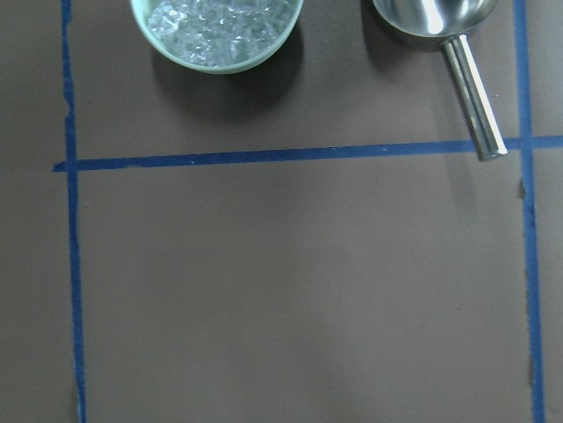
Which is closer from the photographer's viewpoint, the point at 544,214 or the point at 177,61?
the point at 177,61

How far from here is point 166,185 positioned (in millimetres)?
367

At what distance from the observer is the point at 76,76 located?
0.373 meters

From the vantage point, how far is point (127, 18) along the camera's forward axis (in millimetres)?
370

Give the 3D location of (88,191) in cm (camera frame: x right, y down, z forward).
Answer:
(-17.8, -1.7, 37.2)

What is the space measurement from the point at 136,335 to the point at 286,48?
28.9 centimetres

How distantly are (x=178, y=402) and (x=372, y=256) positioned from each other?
218 millimetres

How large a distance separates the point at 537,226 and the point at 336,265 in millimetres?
172

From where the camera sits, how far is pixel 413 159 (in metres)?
0.351

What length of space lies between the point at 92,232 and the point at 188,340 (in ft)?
0.432

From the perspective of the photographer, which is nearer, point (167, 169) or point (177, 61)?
point (177, 61)

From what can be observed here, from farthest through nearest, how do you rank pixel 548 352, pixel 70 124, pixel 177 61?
pixel 70 124 → pixel 548 352 → pixel 177 61

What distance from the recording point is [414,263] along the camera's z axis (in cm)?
35.1

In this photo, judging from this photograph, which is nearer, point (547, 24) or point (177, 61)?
point (177, 61)

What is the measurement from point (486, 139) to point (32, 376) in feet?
1.440

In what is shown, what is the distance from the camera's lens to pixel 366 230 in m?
0.354

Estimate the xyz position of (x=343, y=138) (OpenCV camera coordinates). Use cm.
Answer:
(5.3, -6.2, 35.5)

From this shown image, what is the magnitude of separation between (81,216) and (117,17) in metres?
0.185

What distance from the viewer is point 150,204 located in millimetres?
368

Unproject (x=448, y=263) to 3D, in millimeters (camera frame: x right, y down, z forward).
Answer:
(142, 46, 349)

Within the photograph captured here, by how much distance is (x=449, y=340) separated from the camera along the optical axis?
1.144 ft

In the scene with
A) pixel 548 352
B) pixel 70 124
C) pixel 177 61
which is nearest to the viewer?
pixel 177 61

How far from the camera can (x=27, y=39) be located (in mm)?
376
